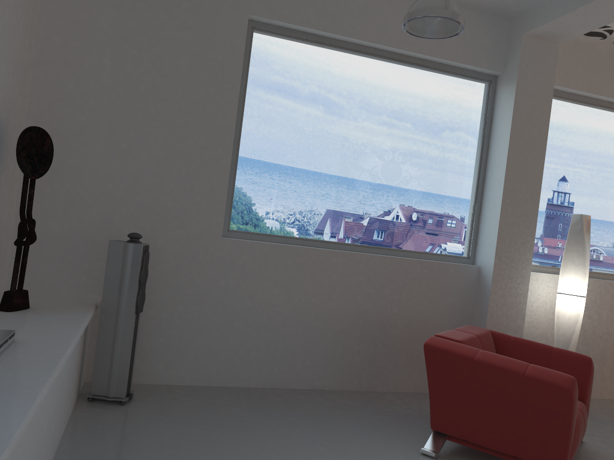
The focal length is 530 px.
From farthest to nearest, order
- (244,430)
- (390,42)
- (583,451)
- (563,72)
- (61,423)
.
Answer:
(563,72) > (390,42) > (583,451) > (244,430) > (61,423)

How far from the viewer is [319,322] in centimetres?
452

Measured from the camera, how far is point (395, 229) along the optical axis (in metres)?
4.82

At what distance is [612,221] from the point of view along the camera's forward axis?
18.0 feet

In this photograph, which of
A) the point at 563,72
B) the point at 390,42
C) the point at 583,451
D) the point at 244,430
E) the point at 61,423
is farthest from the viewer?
the point at 563,72

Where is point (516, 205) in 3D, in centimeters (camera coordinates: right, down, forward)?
(188, -22, 478)

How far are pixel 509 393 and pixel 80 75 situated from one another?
3.67m

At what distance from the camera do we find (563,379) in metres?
3.12

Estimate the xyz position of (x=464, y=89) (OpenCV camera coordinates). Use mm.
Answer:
(1473, -1311, 4958)

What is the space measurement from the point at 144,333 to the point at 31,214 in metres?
1.31

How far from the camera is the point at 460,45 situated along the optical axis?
4.78 m

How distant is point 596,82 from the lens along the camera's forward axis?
5.21 metres

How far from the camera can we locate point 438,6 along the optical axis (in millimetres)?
3182

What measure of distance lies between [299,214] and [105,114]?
5.65 ft

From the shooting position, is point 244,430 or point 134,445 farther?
point 244,430

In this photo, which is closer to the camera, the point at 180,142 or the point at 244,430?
the point at 244,430

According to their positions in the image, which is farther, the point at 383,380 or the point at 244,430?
the point at 383,380

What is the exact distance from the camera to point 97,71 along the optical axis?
396 centimetres

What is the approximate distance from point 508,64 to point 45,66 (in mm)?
3896

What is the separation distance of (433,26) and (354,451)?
9.13 ft

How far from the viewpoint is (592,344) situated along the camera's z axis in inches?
210

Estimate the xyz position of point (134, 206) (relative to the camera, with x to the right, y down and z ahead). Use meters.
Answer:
(-1.32, -0.18, 4.07)

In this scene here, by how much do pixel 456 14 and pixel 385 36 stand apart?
147 centimetres
